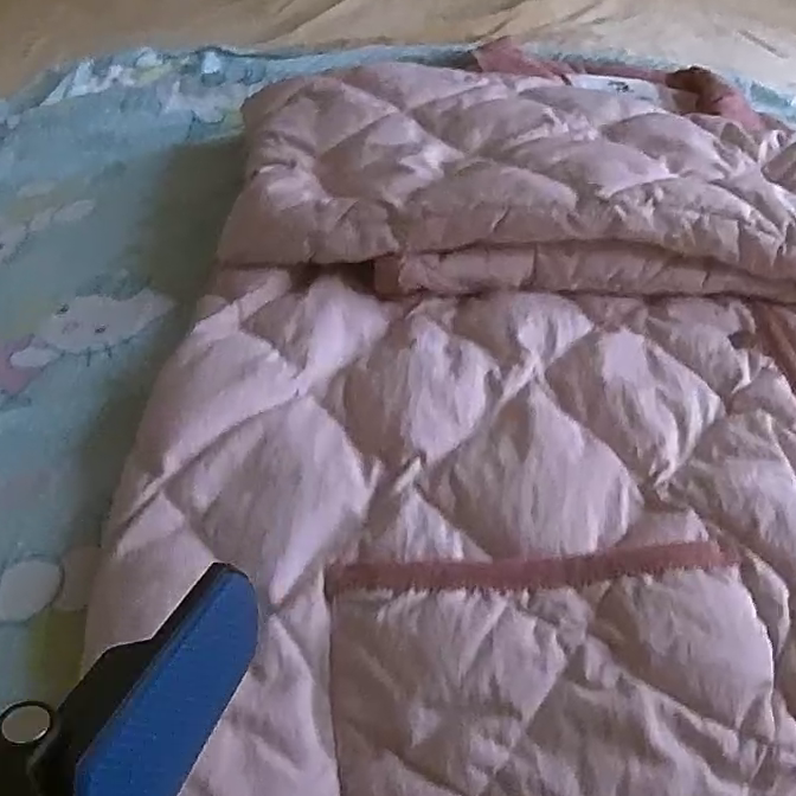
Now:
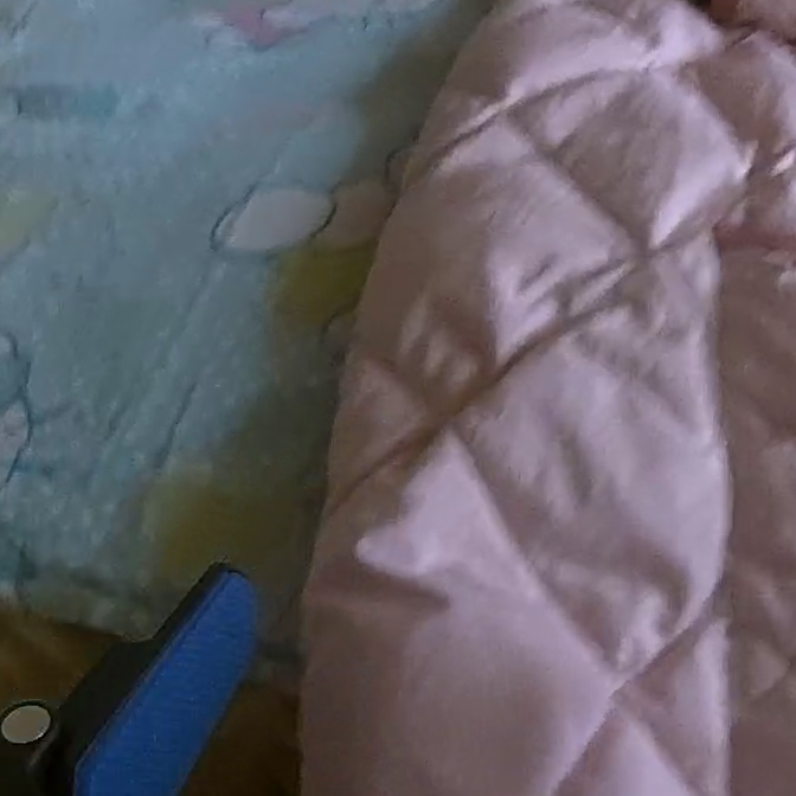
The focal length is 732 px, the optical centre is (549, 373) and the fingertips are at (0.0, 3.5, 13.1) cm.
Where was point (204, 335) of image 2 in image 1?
out of view
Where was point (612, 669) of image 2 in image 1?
out of view
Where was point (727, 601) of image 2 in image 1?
out of view
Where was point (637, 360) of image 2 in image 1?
[254, 714]
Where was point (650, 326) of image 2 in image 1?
[266, 680]
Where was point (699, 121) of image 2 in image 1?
[324, 458]
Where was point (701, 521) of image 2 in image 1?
out of view
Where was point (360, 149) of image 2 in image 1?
[80, 512]
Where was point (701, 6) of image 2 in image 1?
[366, 289]
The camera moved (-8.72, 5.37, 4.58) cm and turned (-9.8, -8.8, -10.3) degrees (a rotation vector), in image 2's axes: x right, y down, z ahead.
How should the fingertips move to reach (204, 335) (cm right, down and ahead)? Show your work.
In image 1: out of view, so can't triangulate
Depth by eye ≈ 18.2 cm
Right of the camera ≈ -9.3 cm
Down from the camera ≈ -1.0 cm
Offset = (right, down, depth) − fingertips = (-9.3, -1.0, 18.2) − (0.0, 3.5, 13.1) = (-9.3, -4.5, 5.1) cm
Between the fingers? no
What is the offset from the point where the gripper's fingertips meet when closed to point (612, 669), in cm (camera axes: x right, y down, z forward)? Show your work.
In image 1: out of view, so can't triangulate
Depth by eye ≈ 12.7 cm
Right of the camera ≈ 1.2 cm
Down from the camera ≈ 5.5 cm
Offset = (right, down, depth) − fingertips = (1.2, 5.5, 12.7) − (0.0, 3.5, 13.1) = (1.2, 2.0, -0.4) cm
Between the fingers? no
